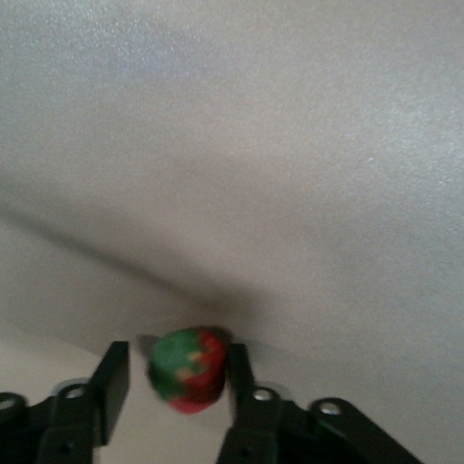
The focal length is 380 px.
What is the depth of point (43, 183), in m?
0.151
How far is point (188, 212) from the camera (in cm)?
14.8
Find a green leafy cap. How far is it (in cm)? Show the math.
Pixel: (188, 370)
Endpoints: (172, 332), (178, 396)
Size in pixels = sqrt((178 - 172)^2 + (396 - 332)^2) = 64 px
Real size: about 2.5 cm
Distance from the camera = focal length * real size / size in pixels = 380 * 2.5 / 64 = 14.8 cm
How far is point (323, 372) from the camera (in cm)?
16.2
